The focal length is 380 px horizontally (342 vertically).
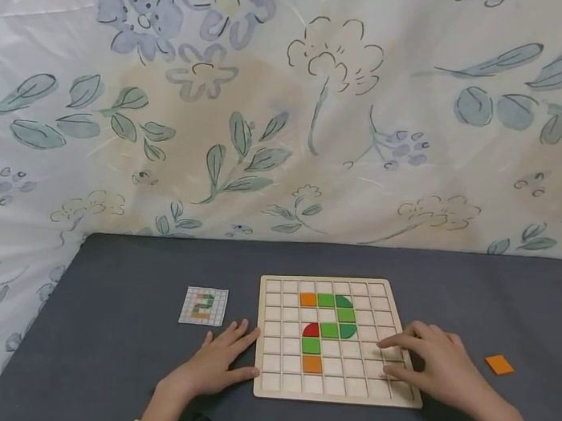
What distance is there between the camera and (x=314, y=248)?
0.82 meters

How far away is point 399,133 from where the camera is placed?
1.789ft

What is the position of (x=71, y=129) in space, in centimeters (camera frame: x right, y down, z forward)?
(-28.1, -12.1, 47.4)

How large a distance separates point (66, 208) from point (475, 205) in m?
0.68

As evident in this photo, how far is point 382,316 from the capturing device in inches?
24.96

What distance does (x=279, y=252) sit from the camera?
79.5 cm

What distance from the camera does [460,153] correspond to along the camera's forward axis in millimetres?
574

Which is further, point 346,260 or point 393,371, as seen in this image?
point 346,260

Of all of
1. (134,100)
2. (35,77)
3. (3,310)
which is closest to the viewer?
(35,77)

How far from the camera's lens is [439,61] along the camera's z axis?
18.15 inches

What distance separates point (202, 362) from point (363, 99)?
17.15 inches

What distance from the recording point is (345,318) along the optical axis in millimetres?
633

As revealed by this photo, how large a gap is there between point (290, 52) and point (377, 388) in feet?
1.67

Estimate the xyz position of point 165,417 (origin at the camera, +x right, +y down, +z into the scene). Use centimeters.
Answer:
(-13.3, 26.2, 43.4)

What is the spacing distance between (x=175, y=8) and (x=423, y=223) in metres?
0.54

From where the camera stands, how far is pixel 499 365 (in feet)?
1.93

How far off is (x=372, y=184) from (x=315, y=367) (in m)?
0.32

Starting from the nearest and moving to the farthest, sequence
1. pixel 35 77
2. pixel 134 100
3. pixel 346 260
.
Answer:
pixel 35 77, pixel 134 100, pixel 346 260

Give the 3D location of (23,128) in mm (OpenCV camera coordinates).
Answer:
(-315, -111, 426)

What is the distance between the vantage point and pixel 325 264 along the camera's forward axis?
31.82 inches

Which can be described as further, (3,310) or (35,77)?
(3,310)

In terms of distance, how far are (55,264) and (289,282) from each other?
0.44m

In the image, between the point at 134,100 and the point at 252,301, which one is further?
the point at 252,301
